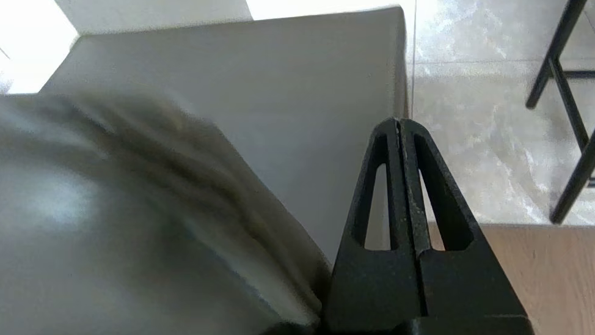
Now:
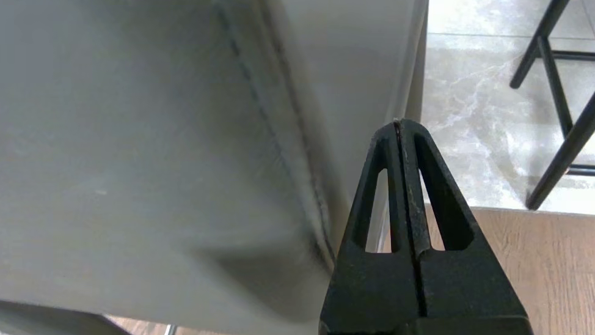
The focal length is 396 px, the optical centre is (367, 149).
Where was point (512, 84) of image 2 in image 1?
[528, 105]
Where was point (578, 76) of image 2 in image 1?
[591, 93]
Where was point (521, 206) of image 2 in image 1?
[545, 221]
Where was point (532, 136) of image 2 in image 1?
[551, 153]
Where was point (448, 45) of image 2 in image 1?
[464, 72]
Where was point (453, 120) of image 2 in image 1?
[473, 142]
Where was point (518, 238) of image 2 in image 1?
[545, 252]
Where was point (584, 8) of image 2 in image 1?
[593, 29]
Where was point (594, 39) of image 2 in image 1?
out of view
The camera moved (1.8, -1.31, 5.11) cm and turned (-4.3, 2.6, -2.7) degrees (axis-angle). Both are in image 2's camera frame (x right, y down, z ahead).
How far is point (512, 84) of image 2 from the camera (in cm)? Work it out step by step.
In image 1: (528, 105)
Lens distortion: small
With the camera's turn undone = (528, 105) rotated by (4.3, -2.6, 2.7) degrees = (512, 83)
Parallax in y = 83 - 84 = -1 px, too small to triangulate
Estimated depth ≈ 106.9 cm
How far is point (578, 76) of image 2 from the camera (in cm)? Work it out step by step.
In image 1: (591, 93)
Lens distortion: small
With the camera's turn undone = (591, 93) rotated by (4.3, -2.6, 2.7) degrees = (573, 74)
Parallax in x = 573 - 578 = -5 px, too small to triangulate
Estimated depth ≈ 109.3 cm
